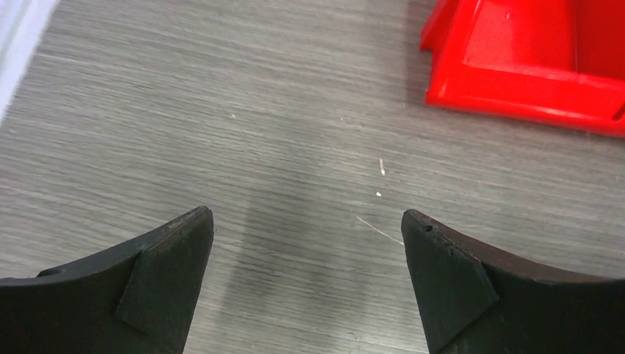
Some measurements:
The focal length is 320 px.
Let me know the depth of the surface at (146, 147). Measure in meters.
0.199 meters

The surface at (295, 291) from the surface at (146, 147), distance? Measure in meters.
0.128 meters

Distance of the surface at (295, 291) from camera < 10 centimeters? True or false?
False

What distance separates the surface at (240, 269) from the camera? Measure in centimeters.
18.4 centimeters

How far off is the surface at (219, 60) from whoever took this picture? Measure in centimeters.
21.3 centimeters

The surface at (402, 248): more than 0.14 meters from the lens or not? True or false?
True

